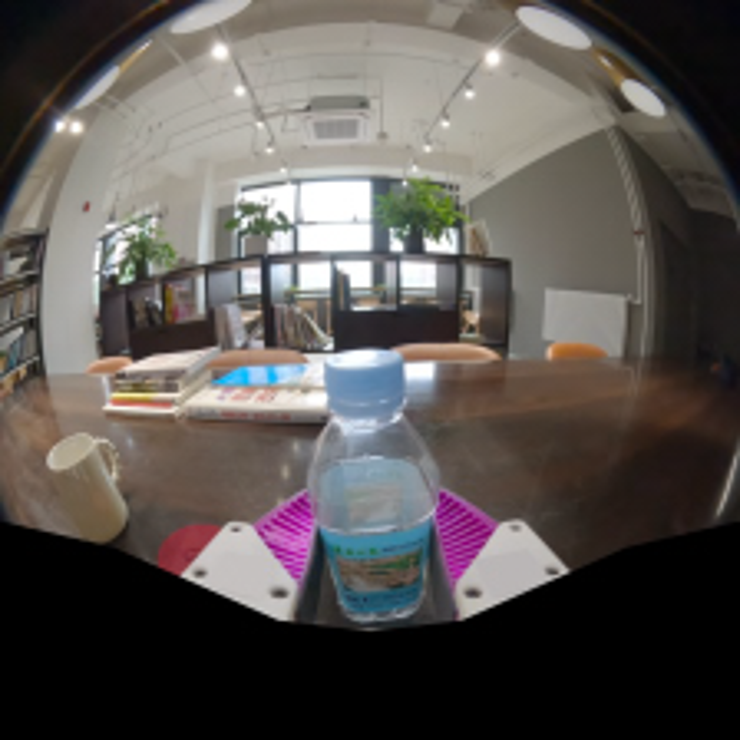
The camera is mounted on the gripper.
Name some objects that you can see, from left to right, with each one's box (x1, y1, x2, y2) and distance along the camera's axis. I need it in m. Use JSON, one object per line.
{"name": "dark wooden bookshelf", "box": [99, 251, 512, 360], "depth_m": 1.617}
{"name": "book", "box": [116, 347, 221, 380], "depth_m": 0.508}
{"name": "book", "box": [129, 297, 149, 330], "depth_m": 1.480}
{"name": "red coaster", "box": [159, 525, 221, 575], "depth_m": 0.180}
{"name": "book", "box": [182, 387, 330, 423], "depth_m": 0.452}
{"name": "orange chair", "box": [208, 350, 307, 370], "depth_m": 0.859}
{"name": "book", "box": [211, 363, 324, 390], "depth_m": 0.596}
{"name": "green potted plant", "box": [225, 202, 294, 254], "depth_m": 1.585}
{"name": "green potted plant", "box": [377, 178, 469, 254], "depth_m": 1.554}
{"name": "orange chair", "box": [393, 344, 502, 363], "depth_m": 0.895}
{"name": "orange chair", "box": [548, 344, 608, 360], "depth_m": 0.958}

